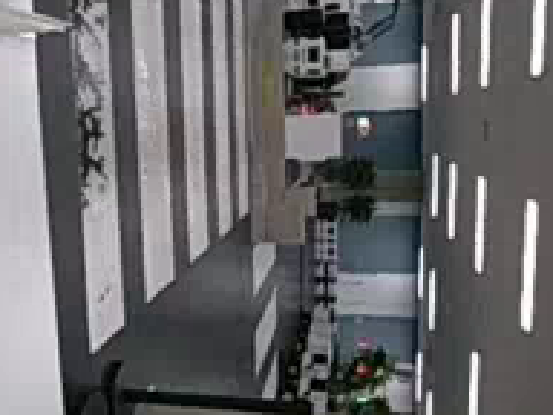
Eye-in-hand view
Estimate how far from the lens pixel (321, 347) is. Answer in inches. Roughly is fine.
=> 439 in
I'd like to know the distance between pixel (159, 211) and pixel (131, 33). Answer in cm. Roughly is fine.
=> 100 cm
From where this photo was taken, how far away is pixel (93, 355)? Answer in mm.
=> 2556 mm
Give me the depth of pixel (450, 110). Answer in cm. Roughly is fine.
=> 1094 cm
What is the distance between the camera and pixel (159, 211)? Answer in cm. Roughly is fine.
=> 349 cm
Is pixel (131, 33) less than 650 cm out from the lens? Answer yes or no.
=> yes
